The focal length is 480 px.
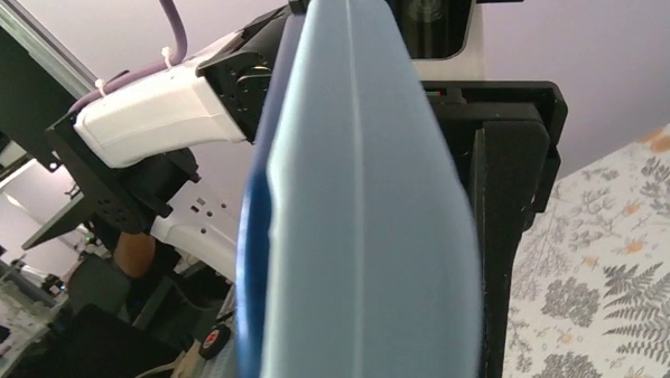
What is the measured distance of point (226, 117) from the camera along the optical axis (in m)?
0.305

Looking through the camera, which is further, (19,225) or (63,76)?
(19,225)

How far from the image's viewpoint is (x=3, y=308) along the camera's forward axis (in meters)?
3.134

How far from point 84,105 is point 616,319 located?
51.1 cm

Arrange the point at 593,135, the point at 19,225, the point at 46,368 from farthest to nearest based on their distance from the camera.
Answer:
the point at 19,225
the point at 46,368
the point at 593,135

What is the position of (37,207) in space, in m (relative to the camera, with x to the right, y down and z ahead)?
(-2.356, 0.148, 3.777)

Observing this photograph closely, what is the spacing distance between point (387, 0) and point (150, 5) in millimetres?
647

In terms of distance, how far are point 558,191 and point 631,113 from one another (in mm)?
144

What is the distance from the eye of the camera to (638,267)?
468 mm

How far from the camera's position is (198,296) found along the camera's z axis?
1.673 metres

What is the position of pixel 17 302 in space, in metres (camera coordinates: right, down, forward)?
(-2.070, 0.741, 3.074)

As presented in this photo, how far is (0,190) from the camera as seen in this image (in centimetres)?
367.7

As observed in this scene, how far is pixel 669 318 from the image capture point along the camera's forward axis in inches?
16.14

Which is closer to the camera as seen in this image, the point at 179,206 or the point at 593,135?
the point at 179,206

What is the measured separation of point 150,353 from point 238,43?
1396 millimetres

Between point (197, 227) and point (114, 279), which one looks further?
point (114, 279)

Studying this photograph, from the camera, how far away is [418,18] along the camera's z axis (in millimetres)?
129

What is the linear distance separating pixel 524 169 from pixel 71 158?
395 millimetres

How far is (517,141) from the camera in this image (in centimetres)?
14.2

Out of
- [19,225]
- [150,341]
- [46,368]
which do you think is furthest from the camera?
[19,225]

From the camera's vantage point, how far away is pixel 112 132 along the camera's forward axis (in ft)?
1.268

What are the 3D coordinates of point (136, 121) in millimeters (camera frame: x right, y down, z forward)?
(-151, -51, 367)

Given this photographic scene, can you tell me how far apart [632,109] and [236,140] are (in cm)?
56.4
